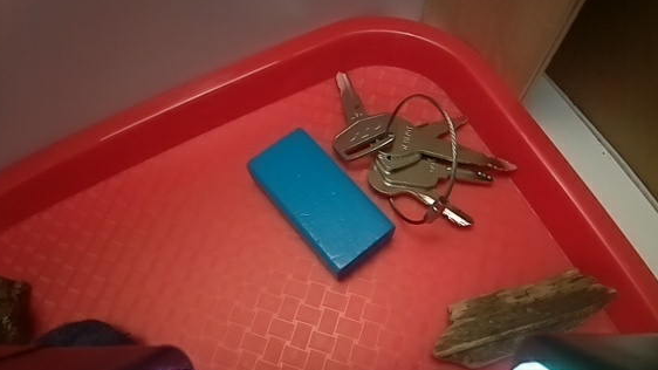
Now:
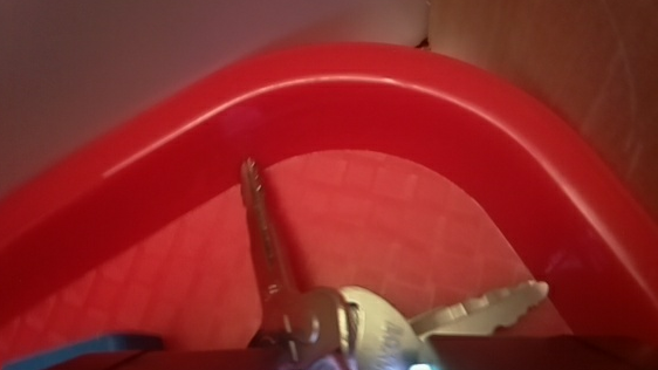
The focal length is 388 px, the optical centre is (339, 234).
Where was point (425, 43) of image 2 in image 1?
[421, 24]
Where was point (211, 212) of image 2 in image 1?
[320, 88]
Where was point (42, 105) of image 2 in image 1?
[258, 25]
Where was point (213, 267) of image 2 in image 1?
[323, 110]
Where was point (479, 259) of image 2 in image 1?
[443, 111]
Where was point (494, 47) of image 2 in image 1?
[453, 23]
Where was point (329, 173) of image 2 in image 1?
[376, 75]
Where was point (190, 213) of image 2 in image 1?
[309, 88]
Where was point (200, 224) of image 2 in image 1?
[315, 93]
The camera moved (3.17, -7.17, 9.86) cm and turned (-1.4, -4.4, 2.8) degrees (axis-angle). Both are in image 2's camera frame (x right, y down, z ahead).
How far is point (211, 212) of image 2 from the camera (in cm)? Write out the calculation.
Same point in image 1: (320, 88)
Lens distortion: small
Corrected for the turn = (320, 88) rotated by (1.4, 4.4, -2.8) degrees = (342, 78)
Shift in y = 78 - 212 = -134 px
Pixels from centre = 78 - 234 = -156 px
Depth = (focal length · move down - pixels from centre · move ahead) / shift = (388 · (-7.17) - (-156) · 9.86) / (-134) = (-2781.96 - (-1538.16)) / (-134) = -1243.8 / (-134) = 9.3 cm
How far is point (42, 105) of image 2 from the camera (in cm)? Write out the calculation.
Same point in image 1: (258, 25)
Lens distortion: too large to triangulate
Depth by eye ≈ 7.3 cm
